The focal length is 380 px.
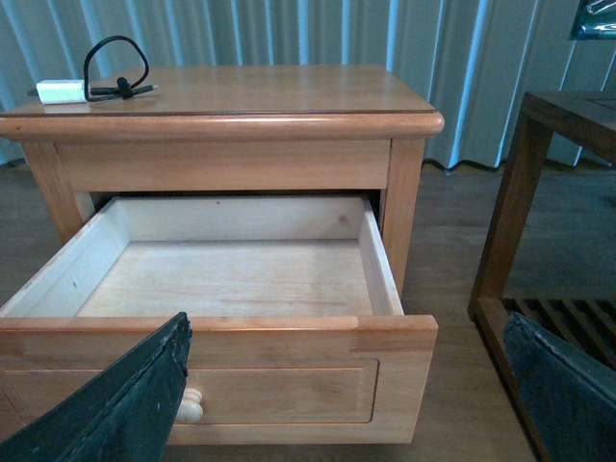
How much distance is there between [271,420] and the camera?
31.6 cm

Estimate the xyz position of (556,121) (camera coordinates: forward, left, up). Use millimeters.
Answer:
(533, -349, 160)

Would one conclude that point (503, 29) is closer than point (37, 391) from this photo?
No

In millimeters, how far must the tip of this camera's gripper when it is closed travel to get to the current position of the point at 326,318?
172

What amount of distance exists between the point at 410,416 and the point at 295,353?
120 millimetres

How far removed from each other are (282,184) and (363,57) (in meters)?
1.213

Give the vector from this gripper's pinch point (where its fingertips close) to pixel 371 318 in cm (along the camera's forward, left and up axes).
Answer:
(17.1, -3.6, -3.6)

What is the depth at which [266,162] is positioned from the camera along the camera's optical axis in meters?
0.430

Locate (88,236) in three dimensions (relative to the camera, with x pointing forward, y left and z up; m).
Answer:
(0.447, 0.259, -0.001)

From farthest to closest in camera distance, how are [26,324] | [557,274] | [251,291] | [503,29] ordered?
1. [503,29]
2. [557,274]
3. [251,291]
4. [26,324]

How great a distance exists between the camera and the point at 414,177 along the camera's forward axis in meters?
0.445

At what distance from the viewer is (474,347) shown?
778mm

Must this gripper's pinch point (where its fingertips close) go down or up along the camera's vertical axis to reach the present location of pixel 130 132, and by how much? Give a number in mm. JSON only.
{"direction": "up", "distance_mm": 132}

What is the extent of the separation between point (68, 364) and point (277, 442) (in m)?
0.180

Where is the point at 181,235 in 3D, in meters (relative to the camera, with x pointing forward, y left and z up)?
(0.543, 0.180, 0.000)

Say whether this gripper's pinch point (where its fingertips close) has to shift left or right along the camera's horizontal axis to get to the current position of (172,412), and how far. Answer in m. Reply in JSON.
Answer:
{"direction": "left", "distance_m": 0.039}

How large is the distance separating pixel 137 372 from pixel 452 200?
144.4cm

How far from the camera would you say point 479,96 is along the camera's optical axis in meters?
1.529

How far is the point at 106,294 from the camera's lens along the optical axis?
45.9cm

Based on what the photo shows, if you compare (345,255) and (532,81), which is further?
(532,81)

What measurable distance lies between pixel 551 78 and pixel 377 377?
1.631 m

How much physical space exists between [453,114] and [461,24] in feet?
1.067

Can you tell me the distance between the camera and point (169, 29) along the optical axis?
52.59 inches

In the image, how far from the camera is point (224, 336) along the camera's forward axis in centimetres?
26.7

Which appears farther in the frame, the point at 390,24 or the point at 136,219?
the point at 390,24

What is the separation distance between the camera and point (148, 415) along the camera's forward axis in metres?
0.076

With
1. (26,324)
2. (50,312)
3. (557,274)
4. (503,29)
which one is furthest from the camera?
(503,29)
